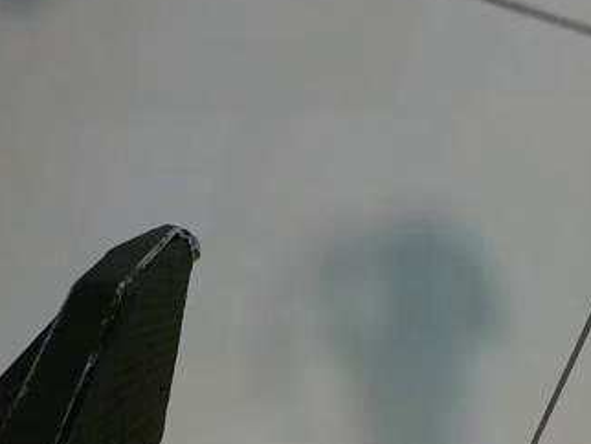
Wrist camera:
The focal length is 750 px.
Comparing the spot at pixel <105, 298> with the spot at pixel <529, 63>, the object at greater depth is the spot at pixel <529, 63>.
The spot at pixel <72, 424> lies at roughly 7.4 cm from the camera.
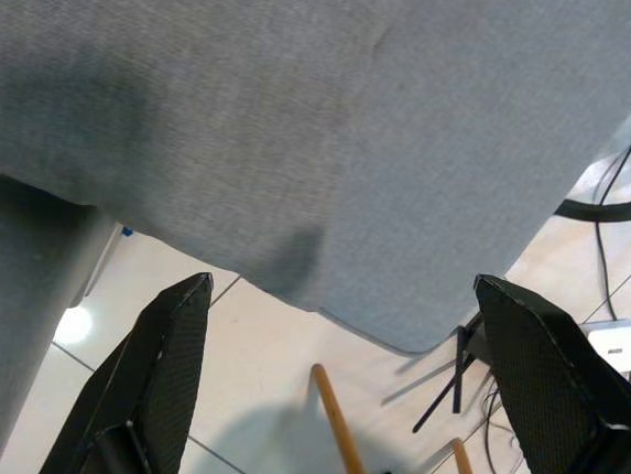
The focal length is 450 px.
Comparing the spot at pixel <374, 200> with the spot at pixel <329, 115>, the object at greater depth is the spot at pixel <374, 200>.
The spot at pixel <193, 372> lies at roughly 9.4 cm from the camera.
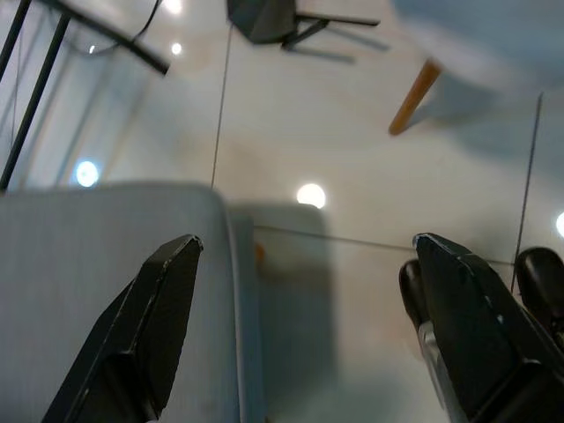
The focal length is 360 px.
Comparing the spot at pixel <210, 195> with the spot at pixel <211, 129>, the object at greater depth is the spot at pixel <211, 129>.
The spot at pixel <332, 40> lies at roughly 76.6 cm from the camera.
